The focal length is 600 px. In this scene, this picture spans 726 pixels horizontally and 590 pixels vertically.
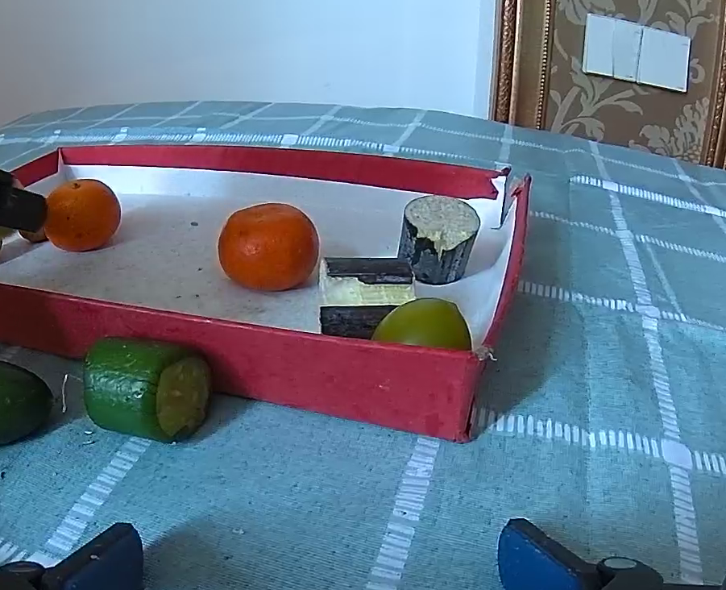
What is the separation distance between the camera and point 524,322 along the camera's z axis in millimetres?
264

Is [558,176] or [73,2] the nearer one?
[558,176]

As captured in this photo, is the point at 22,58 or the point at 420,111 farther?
the point at 22,58

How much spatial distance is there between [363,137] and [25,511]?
17.61 inches

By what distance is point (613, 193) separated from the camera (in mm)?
443

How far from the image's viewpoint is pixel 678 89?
2.624ft

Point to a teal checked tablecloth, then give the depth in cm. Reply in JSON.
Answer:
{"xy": [650, 415], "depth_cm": 20.9}

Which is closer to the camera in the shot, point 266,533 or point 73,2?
point 266,533

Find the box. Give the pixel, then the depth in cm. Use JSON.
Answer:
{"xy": [247, 367], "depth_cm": 19.6}

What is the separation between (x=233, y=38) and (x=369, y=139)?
0.465 metres

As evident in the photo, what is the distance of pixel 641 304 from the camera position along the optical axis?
0.943 ft

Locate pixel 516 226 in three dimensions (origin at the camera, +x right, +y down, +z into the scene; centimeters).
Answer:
(7.3, -3.4, 27.9)

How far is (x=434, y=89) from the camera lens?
901mm

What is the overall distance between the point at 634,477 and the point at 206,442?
0.143 meters

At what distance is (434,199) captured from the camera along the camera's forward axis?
0.945 feet

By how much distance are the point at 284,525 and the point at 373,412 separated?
1.96 inches

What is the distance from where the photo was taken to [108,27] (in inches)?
32.98

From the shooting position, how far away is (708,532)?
159 mm

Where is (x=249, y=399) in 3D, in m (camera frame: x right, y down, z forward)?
(-0.040, 0.036, 0.208)
